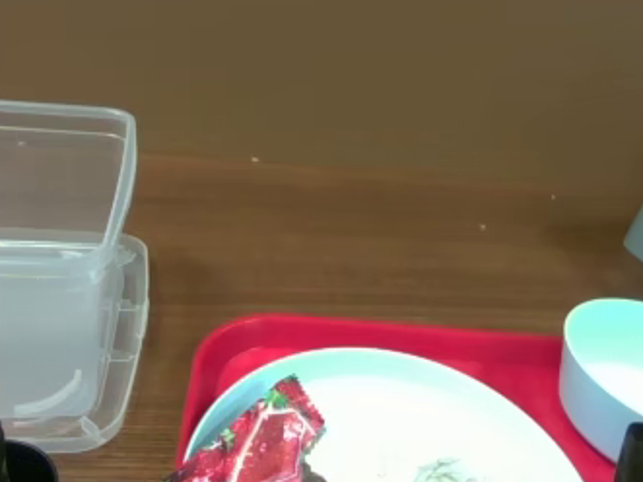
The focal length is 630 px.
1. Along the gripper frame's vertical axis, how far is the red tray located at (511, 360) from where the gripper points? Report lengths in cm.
Move the gripper 17.1 centimeters down.
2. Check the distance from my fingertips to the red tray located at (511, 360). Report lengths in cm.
Around 32.4 centimeters, I'd say.
